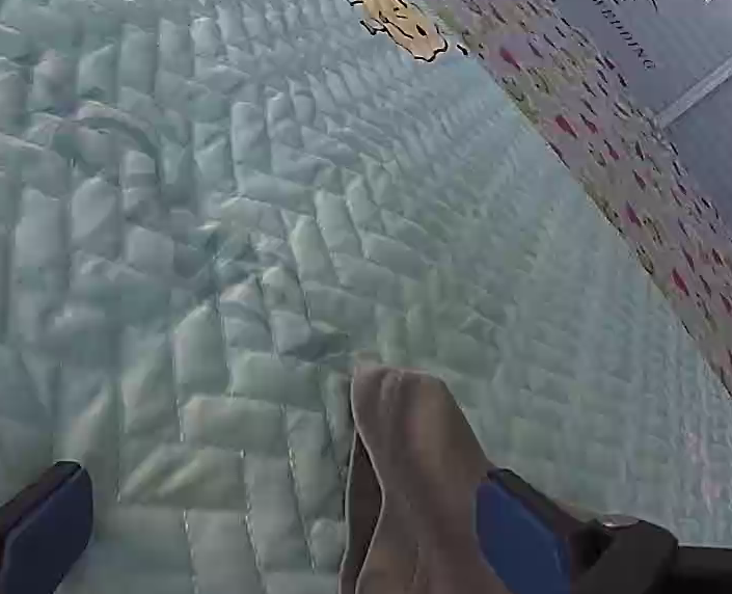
The spot at (50, 101) and the grey garment at (413, 511) are 5.8in apart.
The spot at (572, 482) and the spot at (663, 443) are 5.4in apart.
The spot at (138, 243) and the spot at (683, 37) are 80.8in apart.
